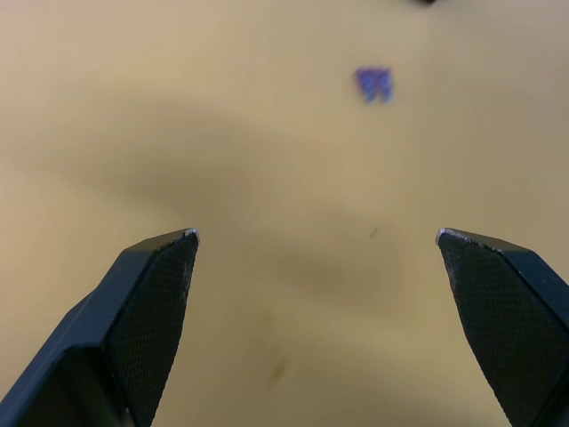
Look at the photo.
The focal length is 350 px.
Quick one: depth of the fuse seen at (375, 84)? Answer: The depth is 18.6cm.
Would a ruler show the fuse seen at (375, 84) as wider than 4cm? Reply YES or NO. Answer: NO
